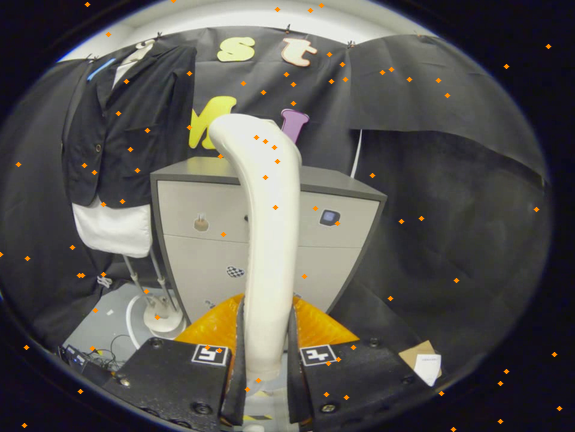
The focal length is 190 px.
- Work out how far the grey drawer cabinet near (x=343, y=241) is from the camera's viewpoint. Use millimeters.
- About 474 millimetres.
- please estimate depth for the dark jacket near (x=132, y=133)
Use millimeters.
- Somewhere near 326 millimetres.
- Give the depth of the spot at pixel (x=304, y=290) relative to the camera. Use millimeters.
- Roughly 545 millimetres from the viewpoint.
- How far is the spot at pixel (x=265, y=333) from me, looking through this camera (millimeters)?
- 93 millimetres from the camera.
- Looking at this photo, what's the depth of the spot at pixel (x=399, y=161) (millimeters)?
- Approximately 716 millimetres.
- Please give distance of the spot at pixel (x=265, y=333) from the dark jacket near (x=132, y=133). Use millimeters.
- About 557 millimetres, straight-line.
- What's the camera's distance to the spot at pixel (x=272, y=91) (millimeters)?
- I'd estimate 783 millimetres.
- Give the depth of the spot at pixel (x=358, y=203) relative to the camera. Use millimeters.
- It's about 430 millimetres away.
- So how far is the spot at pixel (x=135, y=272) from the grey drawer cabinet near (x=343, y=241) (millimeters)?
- approx 900 millimetres
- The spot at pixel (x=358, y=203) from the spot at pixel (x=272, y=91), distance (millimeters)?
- roughly 811 millimetres
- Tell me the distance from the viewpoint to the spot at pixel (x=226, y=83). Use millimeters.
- Roughly 697 millimetres from the viewpoint.
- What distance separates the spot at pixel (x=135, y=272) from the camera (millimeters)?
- About 655 millimetres.
